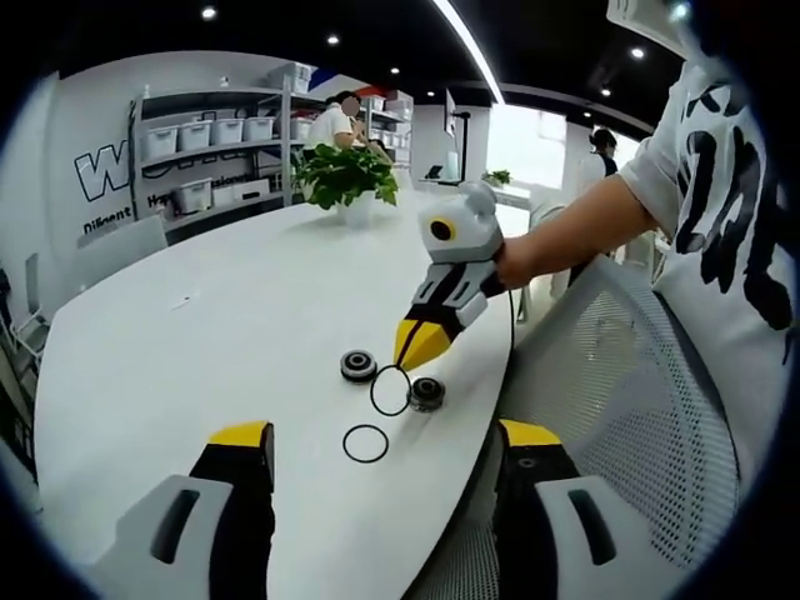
Which direction, left or right, in the image should the green plant at pixel (x=340, y=175) be carried to place it onto the potted plant at pixel (x=495, y=178)? -> Right
With the photo rotated by two full turns, is the potted plant at pixel (x=495, y=178) to the right or left of the green plant at pixel (x=340, y=175)? -> Right
Which of the potted plant at pixel (x=495, y=178) or the green plant at pixel (x=340, y=175) would a ball rolled straight from the camera at constant speed hit first, if aimed at each in turn? -> The green plant
